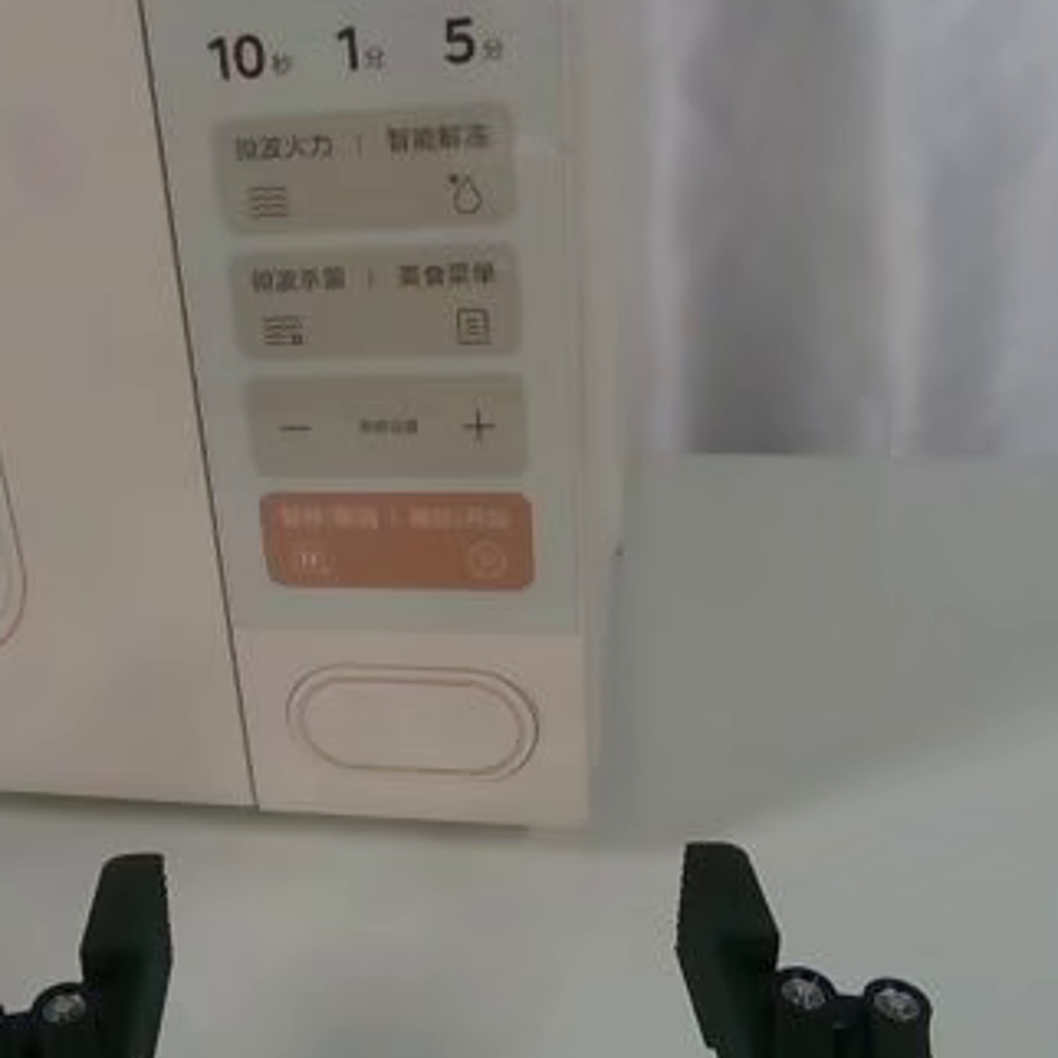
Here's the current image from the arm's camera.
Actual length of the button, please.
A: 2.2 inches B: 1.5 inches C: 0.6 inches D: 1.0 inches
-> A
